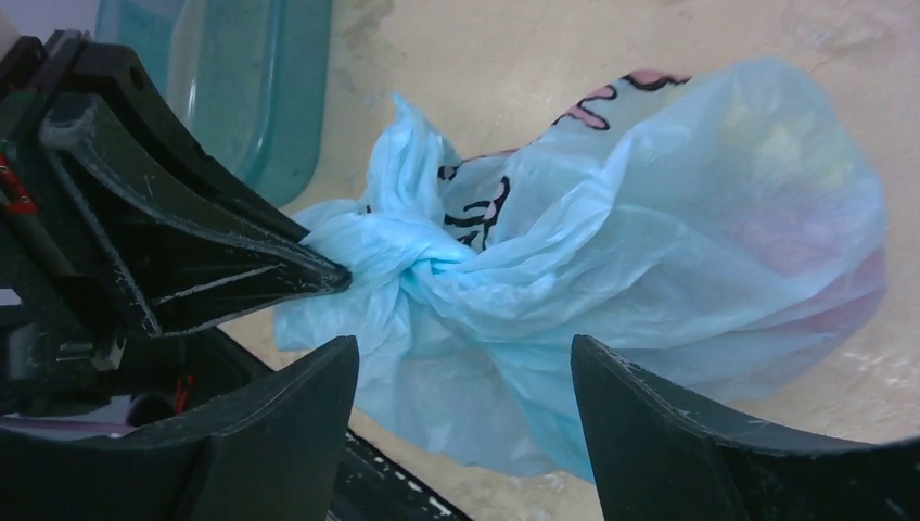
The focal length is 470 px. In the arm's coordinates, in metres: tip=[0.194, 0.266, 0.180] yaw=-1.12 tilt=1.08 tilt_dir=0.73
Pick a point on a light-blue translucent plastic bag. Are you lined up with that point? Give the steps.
Light-blue translucent plastic bag: pixel (496, 250)
Where the gripper would land if lowered straight down: (515, 352)
Gap right in the image ≈ 0.002 m
Gap up in the image ≈ 0.037 m
Image right, in the arm's axes = (cos(yaw), sin(yaw)) = (cos(-1.12), sin(-1.12)) = (0.436, -0.900)
Image up, in the arm's axes = (-sin(yaw), cos(yaw)) = (0.900, 0.436)
Move = gap right × image right + gap up × image up = 0.002 × (0.436, -0.900) + 0.037 × (0.900, 0.436) = (0.034, 0.014) m
Target = tip + move = (0.194, 0.266) + (0.034, 0.014) = (0.228, 0.280) m
Distance to move = √(0.034² + 0.014²) = 0.037 m
Lined up (within 0.02 m)? 0.037 ≥ 0.02, so no
